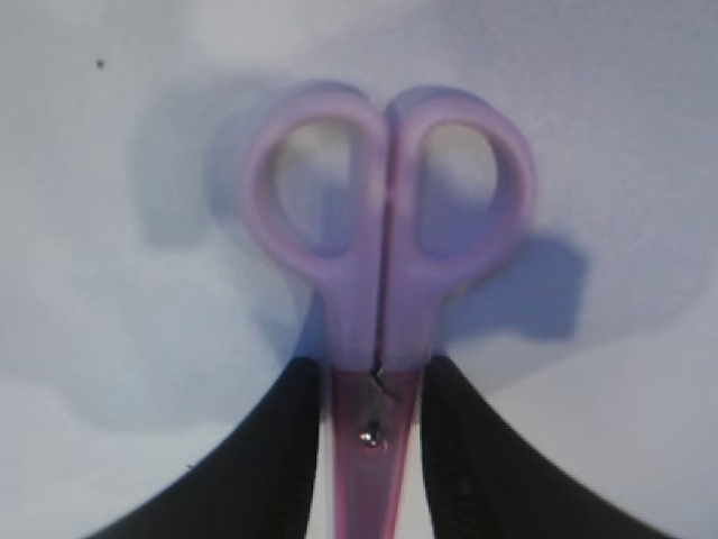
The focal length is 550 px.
Prompt: How far back from the lens is point (306, 49)?
a) 22 mm b) 92 mm c) 35 mm d) 57 mm
Response: b)

Prompt: Distance from point (154, 297) to point (662, 387)?
a) 171 mm b) 111 mm c) 263 mm
Response: b)

Prompt: Which one's further back, point (106, 473) or point (657, 52)?
a) point (657, 52) b) point (106, 473)
Response: b)

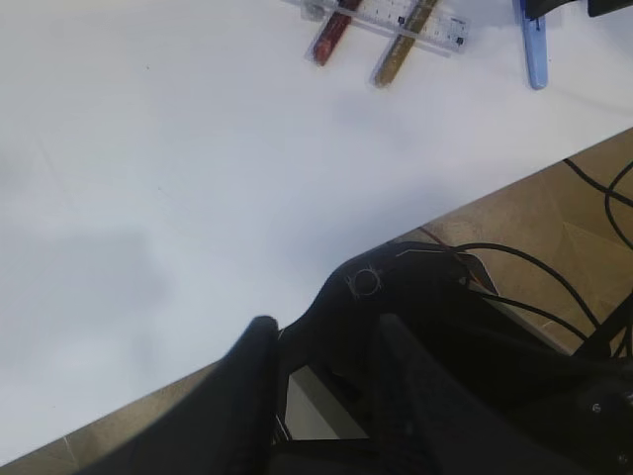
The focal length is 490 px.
Prompt: How far back from the lens is point (181, 270)?
a) 350 mm b) 741 mm c) 165 mm d) 78 mm
Response: a)

Prompt: Distance from point (455, 229) to point (181, 270)?
a) 1016 mm b) 2045 mm
Response: a)

Prompt: Which one's further back, point (200, 16) or point (455, 229)?
a) point (455, 229) b) point (200, 16)
Response: a)

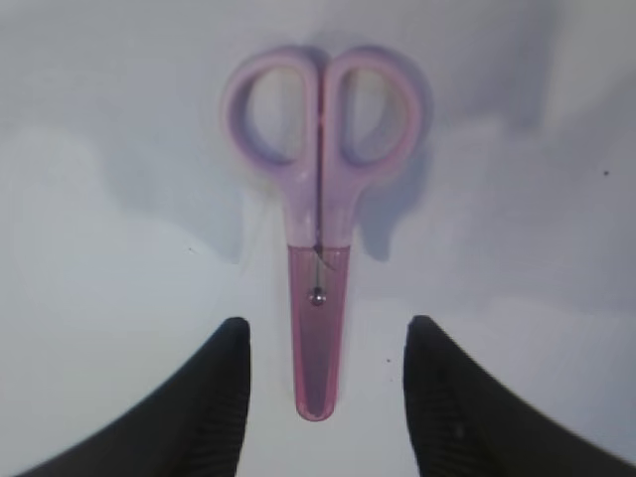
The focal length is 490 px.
Prompt: How far back from the lens is point (532, 380)?
a) 90 mm b) 170 mm c) 322 mm
Response: b)

Prompt: Distance from point (150, 236) to point (312, 298)?
a) 10 mm b) 53 mm c) 17 mm d) 30 mm
Response: b)

